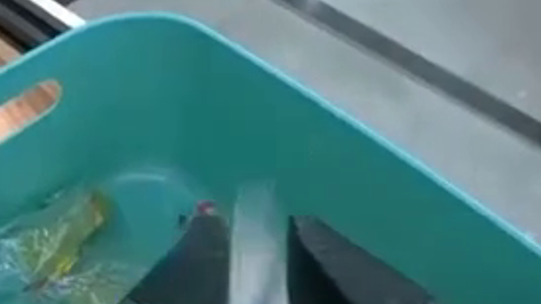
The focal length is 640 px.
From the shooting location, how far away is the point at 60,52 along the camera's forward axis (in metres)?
0.23

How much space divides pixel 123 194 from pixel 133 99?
0.04 meters

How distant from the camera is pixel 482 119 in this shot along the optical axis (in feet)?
5.32

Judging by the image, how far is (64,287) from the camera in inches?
9.42

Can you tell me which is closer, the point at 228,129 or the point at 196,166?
the point at 228,129

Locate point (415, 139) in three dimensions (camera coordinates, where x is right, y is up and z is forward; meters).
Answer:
(0.336, 0.031, 1.551)

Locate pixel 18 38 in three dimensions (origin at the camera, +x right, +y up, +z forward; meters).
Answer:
(-0.137, 0.062, 0.337)

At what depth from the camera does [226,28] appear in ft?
5.69

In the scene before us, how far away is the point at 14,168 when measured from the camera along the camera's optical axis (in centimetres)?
23.8

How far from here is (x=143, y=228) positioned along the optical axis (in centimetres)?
26.4

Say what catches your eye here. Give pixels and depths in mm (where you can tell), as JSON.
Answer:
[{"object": "teal bin", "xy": [411, 216], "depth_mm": 215}, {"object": "clear-wrapped sweet", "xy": [253, 243]}]

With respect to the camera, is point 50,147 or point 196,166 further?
point 196,166

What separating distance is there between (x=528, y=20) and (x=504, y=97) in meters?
0.35

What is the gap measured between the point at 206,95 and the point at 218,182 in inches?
1.57

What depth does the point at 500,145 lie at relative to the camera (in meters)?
1.57

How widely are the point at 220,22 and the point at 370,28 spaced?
0.41 metres

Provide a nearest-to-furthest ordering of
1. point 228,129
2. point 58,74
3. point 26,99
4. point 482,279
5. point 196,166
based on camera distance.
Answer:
point 482,279
point 58,74
point 228,129
point 196,166
point 26,99

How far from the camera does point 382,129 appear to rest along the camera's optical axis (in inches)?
61.33
